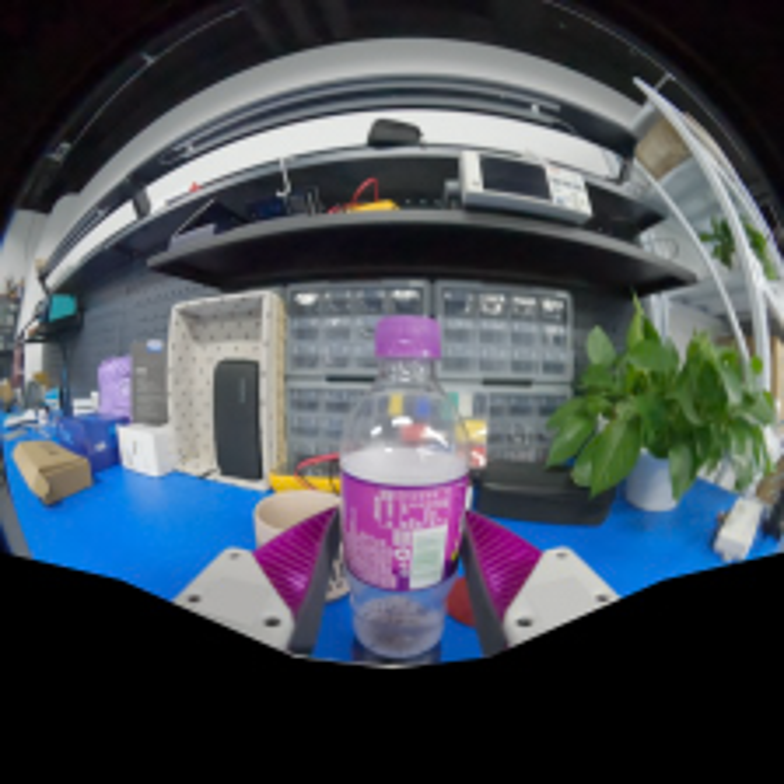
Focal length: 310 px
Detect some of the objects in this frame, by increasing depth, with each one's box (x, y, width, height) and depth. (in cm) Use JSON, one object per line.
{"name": "beige mug", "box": [256, 490, 94, 112], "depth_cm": 28.0}
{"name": "black plastic case", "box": [472, 462, 144, 63], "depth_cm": 37.7}
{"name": "white box", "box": [119, 424, 59, 52], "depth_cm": 45.1}
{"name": "black rectangular speaker", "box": [214, 360, 48, 120], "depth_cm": 48.0}
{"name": "clear plastic drawer cabinet", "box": [434, 280, 140, 102], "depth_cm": 53.0}
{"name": "clear plastic drawer cabinet", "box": [287, 280, 143, 98], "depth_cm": 55.4}
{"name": "beige pegboard box", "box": [168, 290, 119, 200], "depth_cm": 56.0}

